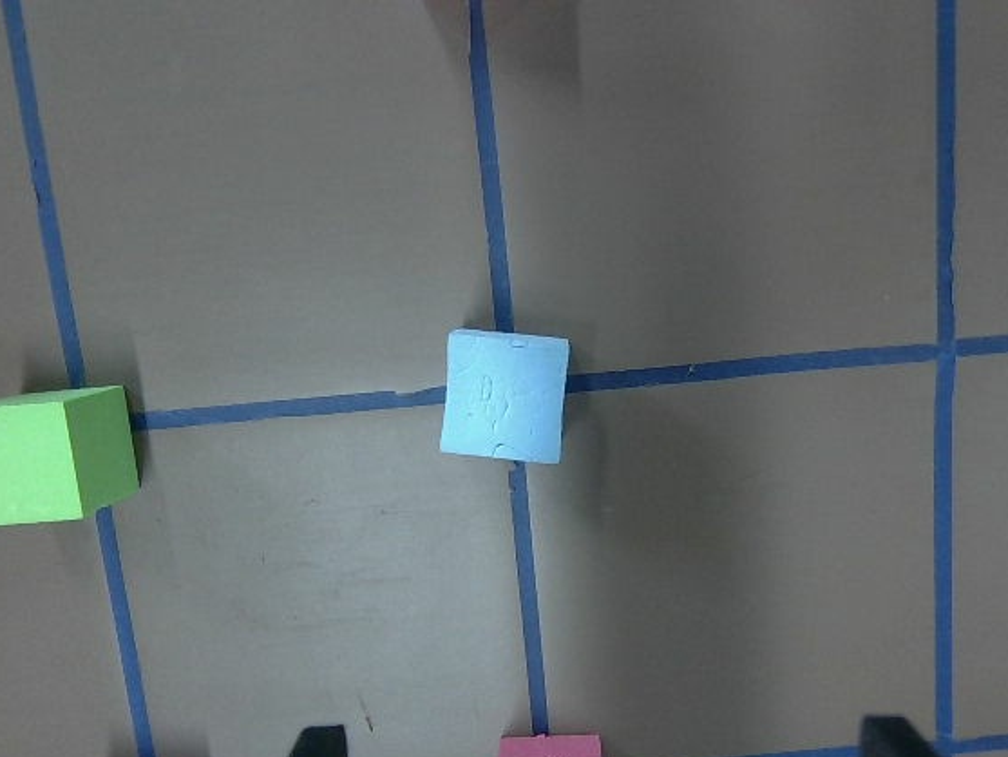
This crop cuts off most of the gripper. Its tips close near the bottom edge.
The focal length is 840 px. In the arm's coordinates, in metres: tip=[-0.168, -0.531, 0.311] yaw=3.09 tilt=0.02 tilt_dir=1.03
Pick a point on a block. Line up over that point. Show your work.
Block: pixel (44, 457)
Going straight down, the gripper lands at: (565, 466)
Offset right in the image: about -0.255 m
Offset up in the image: about 0.021 m
Image right, in the arm's axes = (cos(yaw), sin(yaw)) = (cos(3.09), sin(3.09)) = (-0.999, 0.052)
Image up, in the arm's axes = (-sin(yaw), cos(yaw)) = (-0.052, -0.999)
Move = offset right * image right + offset up * image up = -0.255 * (-0.999, 0.052) + 0.021 * (-0.052, -0.999) = (0.254, -0.034) m
Target = tip + move = (-0.168, -0.531) + (0.254, -0.034) = (0.086, -0.565) m
Distance to move = sqrt(0.254^2 + (-0.034)^2) = 0.256 m
Lined up already (within 0.02 m)? 0.256 >= 0.02, so no
